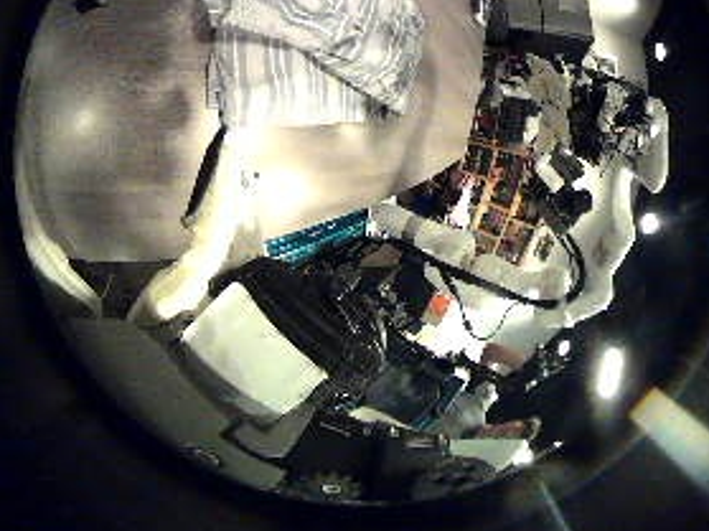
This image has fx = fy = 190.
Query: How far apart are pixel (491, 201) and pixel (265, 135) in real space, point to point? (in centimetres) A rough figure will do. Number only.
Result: 259
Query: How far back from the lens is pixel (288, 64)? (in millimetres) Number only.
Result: 125
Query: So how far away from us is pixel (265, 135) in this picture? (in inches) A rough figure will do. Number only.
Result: 8
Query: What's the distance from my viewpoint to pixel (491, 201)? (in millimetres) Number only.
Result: 1993
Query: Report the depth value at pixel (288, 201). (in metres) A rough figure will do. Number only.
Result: 0.28
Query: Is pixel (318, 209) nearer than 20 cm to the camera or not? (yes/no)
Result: no
